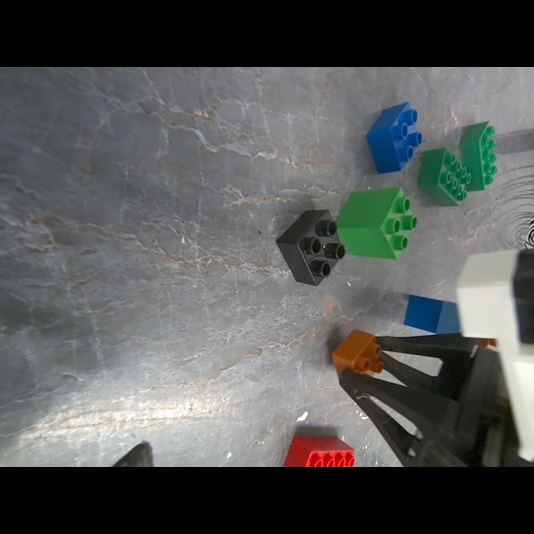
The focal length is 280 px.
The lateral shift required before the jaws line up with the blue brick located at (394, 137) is 7.8 cm right.
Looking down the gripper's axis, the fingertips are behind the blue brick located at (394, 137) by 15.9 cm.
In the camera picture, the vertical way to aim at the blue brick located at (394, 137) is up.
